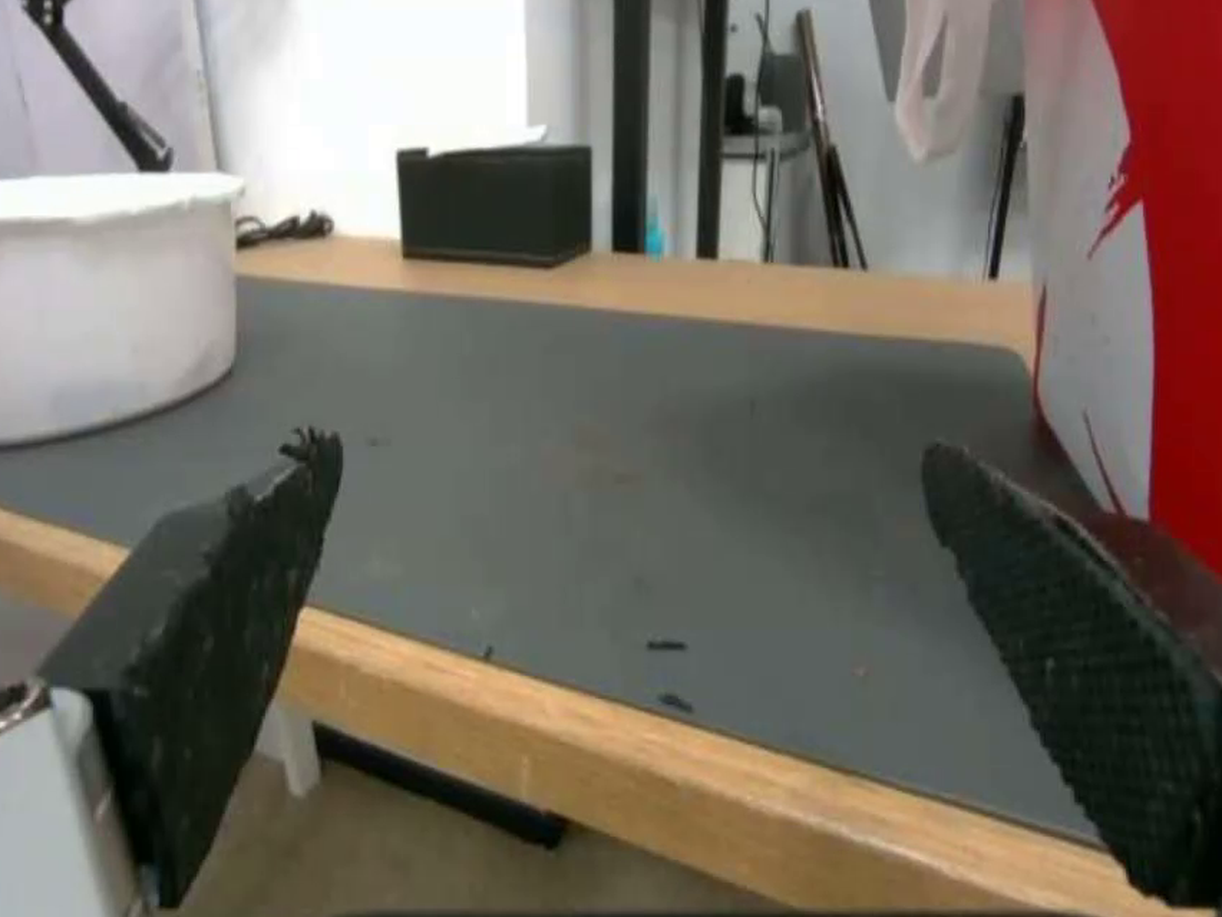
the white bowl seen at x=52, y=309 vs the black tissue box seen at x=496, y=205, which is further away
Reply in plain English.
Of the pair the white bowl seen at x=52, y=309 and the black tissue box seen at x=496, y=205, the one farther out is the black tissue box.
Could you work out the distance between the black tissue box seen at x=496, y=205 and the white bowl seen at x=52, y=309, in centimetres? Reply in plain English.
As the crow flies, the black tissue box seen at x=496, y=205 to the white bowl seen at x=52, y=309 is 48.7 centimetres.
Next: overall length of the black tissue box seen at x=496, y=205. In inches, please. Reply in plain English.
The real-world length of the black tissue box seen at x=496, y=205 comes to approximately 8.9 inches.
